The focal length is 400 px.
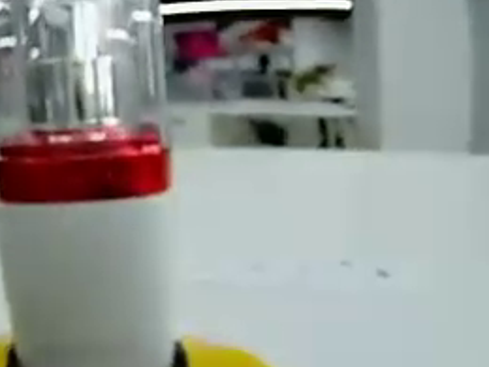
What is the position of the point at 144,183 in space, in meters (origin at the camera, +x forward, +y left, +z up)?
(0.077, 0.020, 0.000)

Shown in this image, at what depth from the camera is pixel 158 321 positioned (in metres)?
0.085

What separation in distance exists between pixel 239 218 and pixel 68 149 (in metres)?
0.363

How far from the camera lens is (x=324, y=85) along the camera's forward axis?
471.9 centimetres

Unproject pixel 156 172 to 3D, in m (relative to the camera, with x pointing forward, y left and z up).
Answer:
(0.079, 0.018, 0.002)

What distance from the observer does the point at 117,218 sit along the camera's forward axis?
74 mm

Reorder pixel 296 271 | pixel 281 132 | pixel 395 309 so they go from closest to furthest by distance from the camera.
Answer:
pixel 395 309 → pixel 296 271 → pixel 281 132

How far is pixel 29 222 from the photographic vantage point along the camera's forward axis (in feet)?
0.226

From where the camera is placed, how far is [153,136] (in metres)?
0.081

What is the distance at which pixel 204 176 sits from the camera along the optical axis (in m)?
0.623

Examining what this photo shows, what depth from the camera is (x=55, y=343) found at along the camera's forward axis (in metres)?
0.074

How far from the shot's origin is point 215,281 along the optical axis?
11.48 inches

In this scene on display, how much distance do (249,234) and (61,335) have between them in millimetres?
316

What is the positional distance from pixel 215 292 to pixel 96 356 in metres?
0.204

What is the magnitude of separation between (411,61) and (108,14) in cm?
264.7

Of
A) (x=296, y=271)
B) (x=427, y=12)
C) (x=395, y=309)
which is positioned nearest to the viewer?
(x=395, y=309)

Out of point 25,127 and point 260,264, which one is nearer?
point 25,127

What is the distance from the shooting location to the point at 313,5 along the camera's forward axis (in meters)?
4.511

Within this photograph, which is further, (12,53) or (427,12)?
(427,12)

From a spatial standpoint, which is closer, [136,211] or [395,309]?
[136,211]

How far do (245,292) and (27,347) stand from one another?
0.212 m

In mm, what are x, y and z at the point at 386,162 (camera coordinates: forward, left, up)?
(741, -280, 36)

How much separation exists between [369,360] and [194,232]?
0.750 feet
